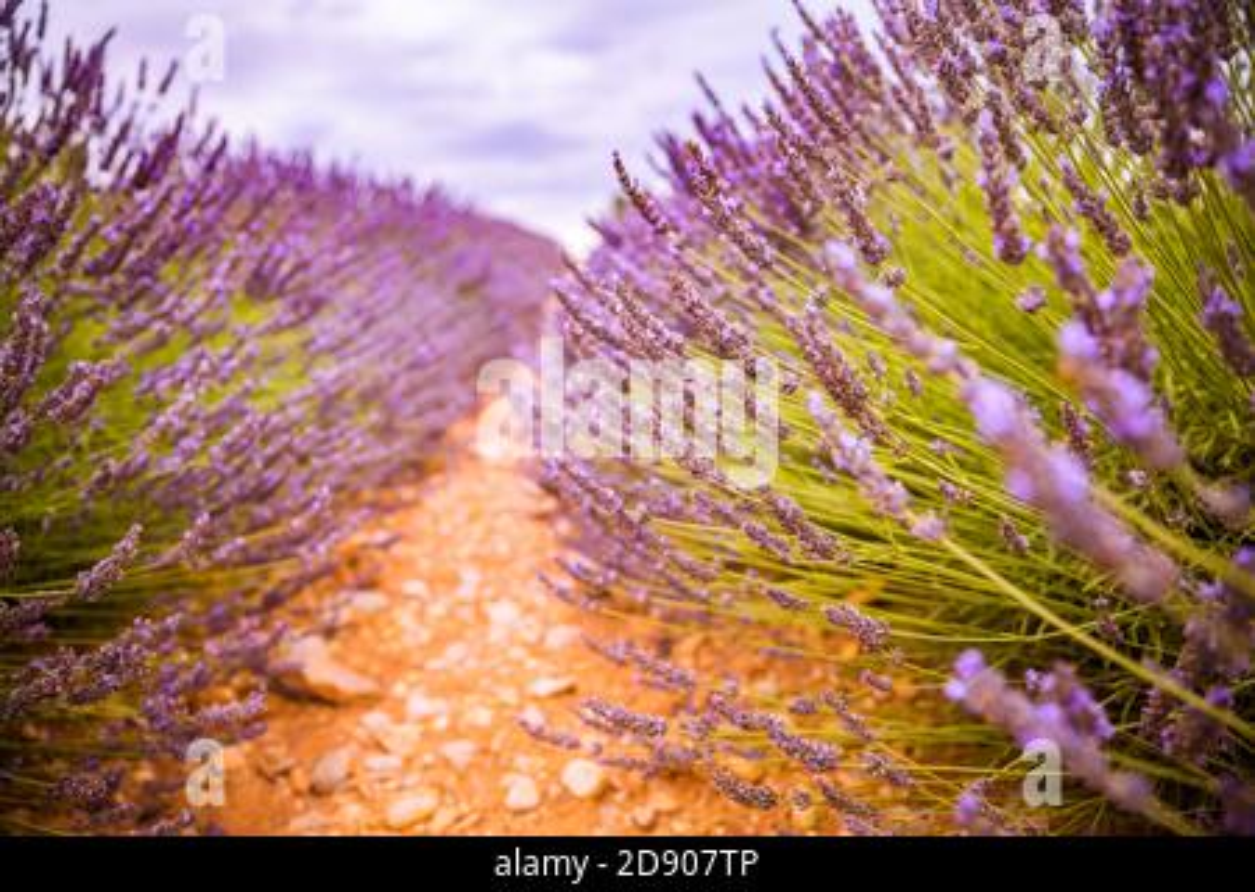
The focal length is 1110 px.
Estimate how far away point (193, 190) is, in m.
1.224
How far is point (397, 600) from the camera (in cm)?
140.1
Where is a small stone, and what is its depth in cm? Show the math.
Location: (324, 673)
Opposite edges: (283, 656), (377, 695)
Apparent size = √((377 - 283)² + (695 - 656)²) = 102 px
True size ≈ 11.0 cm
Depth = focal length · true size / apparent size = 1110 · 11.0 / 102 = 119.7 cm
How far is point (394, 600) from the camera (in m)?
1.401
